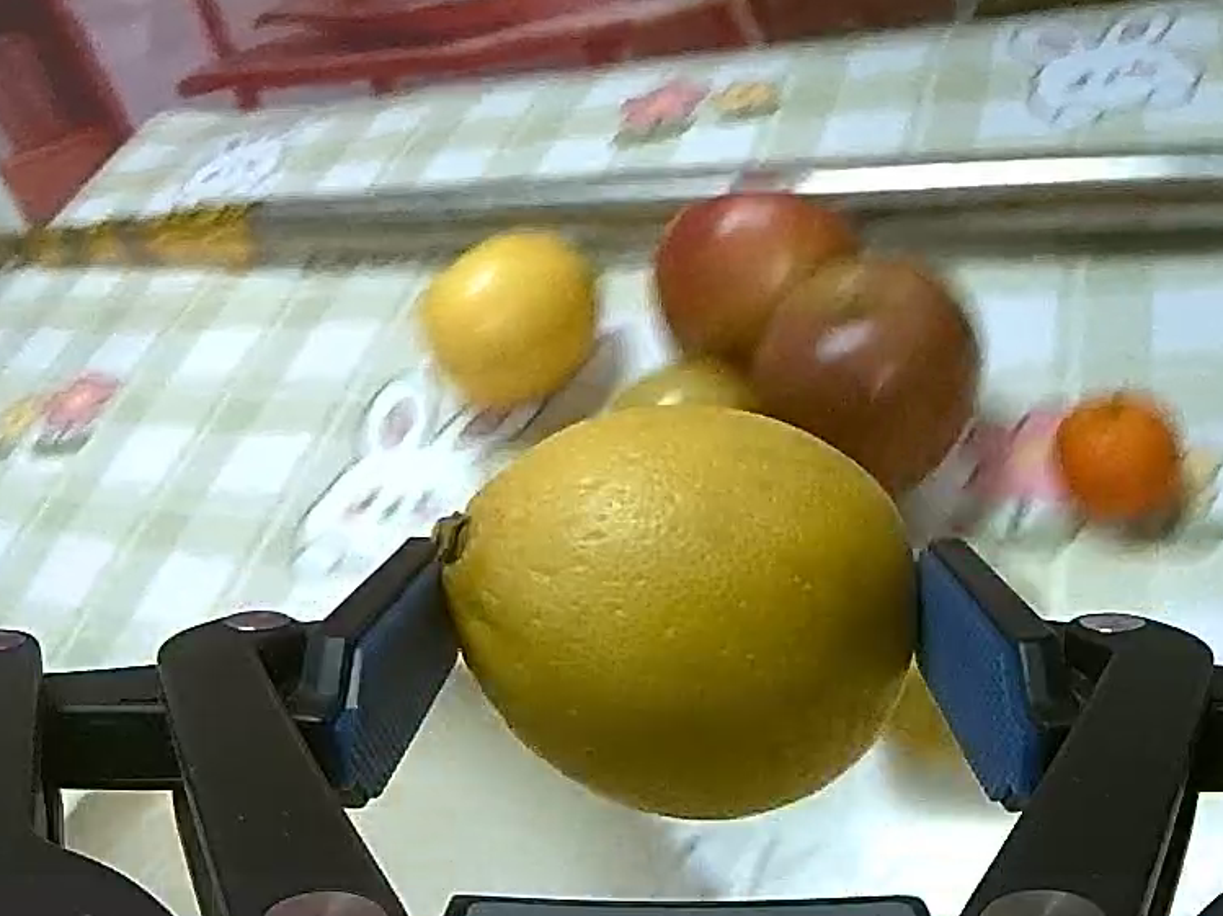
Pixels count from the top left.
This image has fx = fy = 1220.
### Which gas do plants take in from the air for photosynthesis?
Plants take in carbon dioxide for photosynthesis.

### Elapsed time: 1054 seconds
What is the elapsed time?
The elapsed time is 1054 seconds.

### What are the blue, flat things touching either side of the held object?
They are the pads on the gripper's jaws.

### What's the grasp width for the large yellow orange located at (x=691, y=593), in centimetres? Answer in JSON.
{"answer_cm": 5.3}

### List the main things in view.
Gripper, several fruits, checked table covering, red furniture

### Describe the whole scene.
A black gripper with blue pads holds a yellow fruit above a table with a pale checked, cartoon-patterned covering. More fruit in yellow, red and orange sits on the table behind it. Red furniture is visible in the background.

